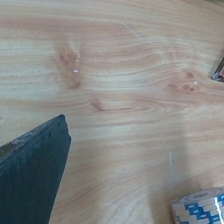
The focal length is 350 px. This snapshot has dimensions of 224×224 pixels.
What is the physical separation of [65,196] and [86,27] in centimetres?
11.1

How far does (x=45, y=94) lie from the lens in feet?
0.729

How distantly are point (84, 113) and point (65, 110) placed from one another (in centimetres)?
1.2

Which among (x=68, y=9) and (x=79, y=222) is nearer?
(x=79, y=222)

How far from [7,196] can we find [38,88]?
0.129m

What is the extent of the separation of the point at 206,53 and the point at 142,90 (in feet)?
0.224

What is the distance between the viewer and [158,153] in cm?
23.8

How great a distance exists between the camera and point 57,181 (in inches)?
5.61

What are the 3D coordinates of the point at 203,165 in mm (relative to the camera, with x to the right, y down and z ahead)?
(66, 39, 247)

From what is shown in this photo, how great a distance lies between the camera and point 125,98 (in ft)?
0.783

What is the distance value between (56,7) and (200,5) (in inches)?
4.73

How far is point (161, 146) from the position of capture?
0.240 m

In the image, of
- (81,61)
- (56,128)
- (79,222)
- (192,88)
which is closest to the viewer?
(56,128)

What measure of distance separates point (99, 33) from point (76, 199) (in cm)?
11.0

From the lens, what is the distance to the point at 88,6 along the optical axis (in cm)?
24.4

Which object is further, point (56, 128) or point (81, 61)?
point (81, 61)

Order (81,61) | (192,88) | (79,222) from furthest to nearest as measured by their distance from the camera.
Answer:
(192,88)
(81,61)
(79,222)

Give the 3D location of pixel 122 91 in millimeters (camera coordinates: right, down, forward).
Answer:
(8, -14, 239)

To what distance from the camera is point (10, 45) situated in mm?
221

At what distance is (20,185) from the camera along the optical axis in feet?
0.351

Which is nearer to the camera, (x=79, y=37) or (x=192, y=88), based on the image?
(x=79, y=37)

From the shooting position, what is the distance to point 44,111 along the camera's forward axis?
22.0 centimetres

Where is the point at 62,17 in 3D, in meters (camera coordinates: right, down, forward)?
(-0.032, -0.063, 0.236)
